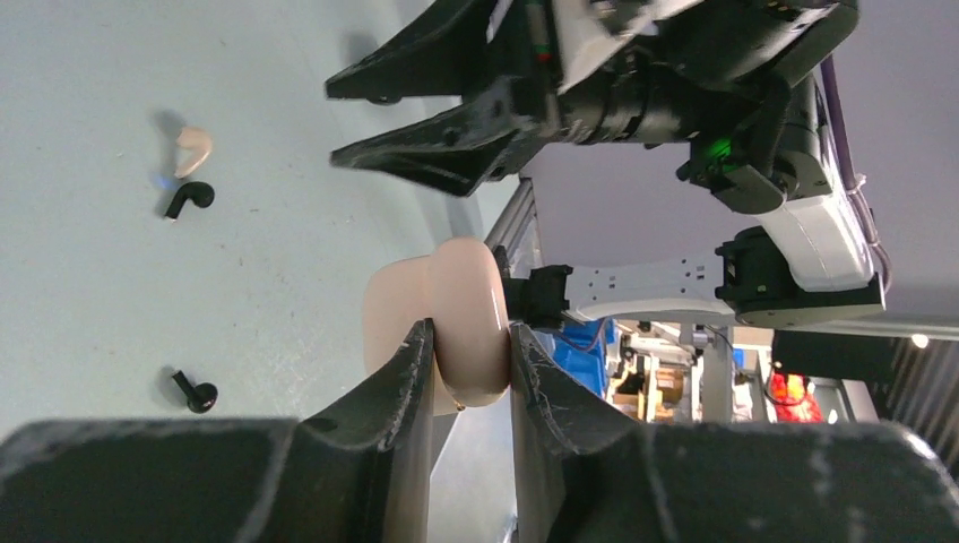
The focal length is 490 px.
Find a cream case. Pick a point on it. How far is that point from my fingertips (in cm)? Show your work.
Where the fingertips would meet: pixel (477, 334), depth ~ 14.9 cm
Cream case: pixel (452, 294), depth ~ 14.4 cm
Ahead = object depth - fingertip depth = 14.4 - 14.9 = -0.5 cm
Right of the fingertips ~ -0.7 cm
Down from the fingertips ~ -1.2 cm
Distance = sqrt(ahead**2 + right**2 + down**2) = sqrt((-0.5)**2 + (-0.7)**2 + (-1.2)**2) = 1.5 cm
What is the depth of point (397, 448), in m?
0.067
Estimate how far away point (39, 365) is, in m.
0.224
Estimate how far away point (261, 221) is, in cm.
34.4
